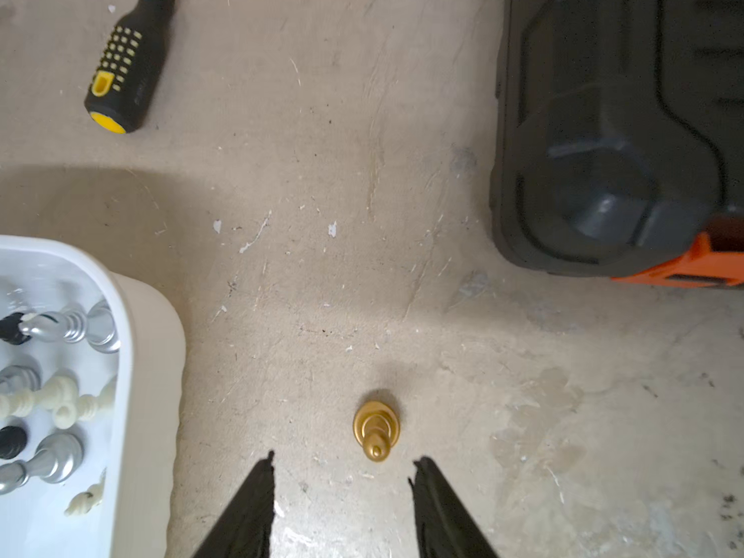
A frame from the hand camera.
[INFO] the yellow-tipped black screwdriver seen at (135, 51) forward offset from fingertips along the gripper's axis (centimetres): 17.1
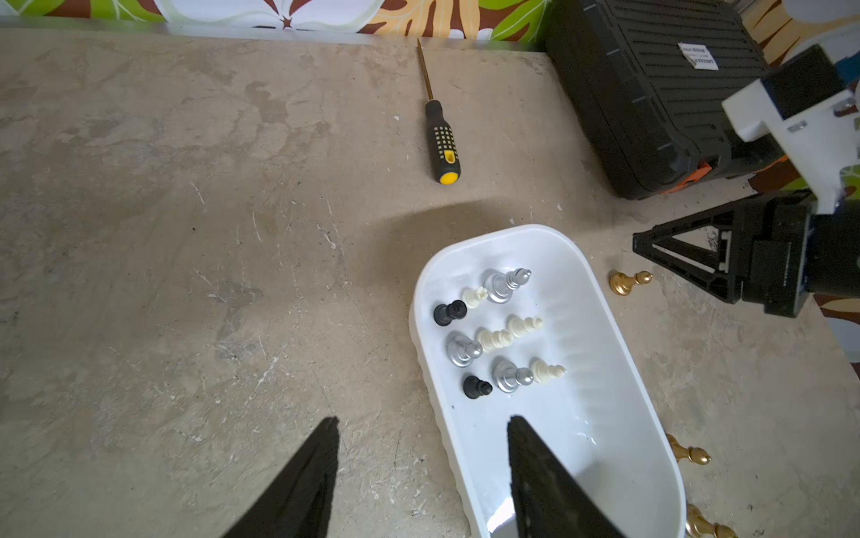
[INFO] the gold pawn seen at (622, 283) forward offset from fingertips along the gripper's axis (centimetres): 23.0
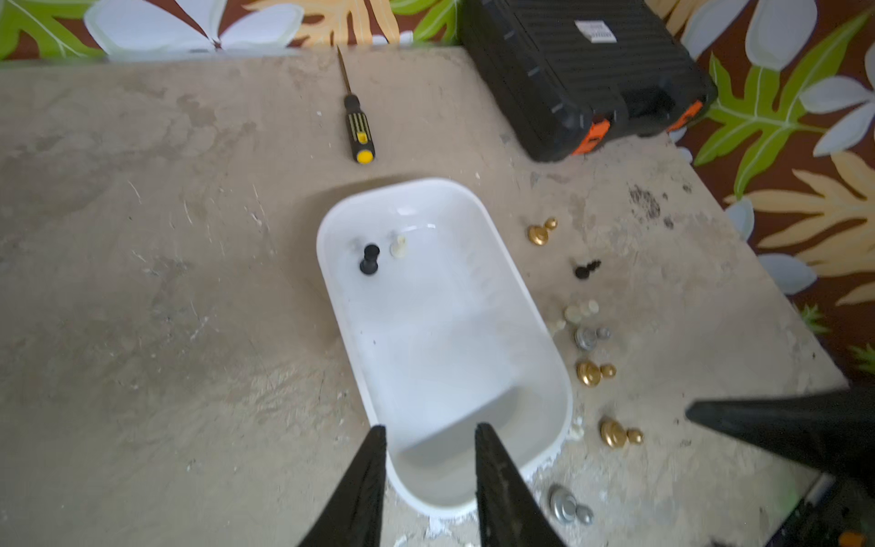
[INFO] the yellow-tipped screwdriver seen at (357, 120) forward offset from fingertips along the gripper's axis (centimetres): 32.8
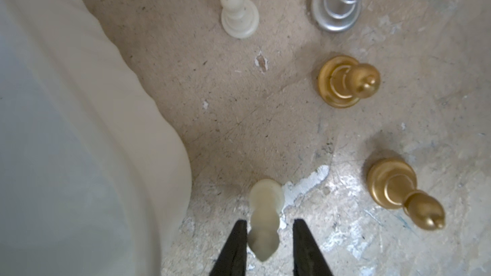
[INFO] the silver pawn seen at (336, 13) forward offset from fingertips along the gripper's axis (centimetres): 5.4
